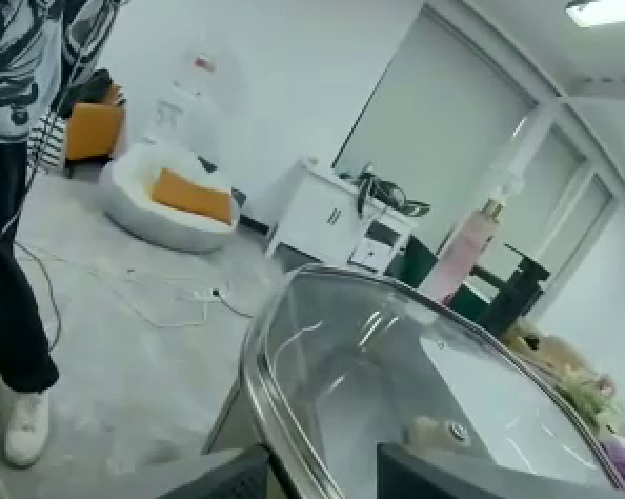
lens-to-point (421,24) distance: 2.54 metres.
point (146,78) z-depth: 2.40 metres.
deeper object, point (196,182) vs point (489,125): Point (489,125).
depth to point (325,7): 2.37 metres.
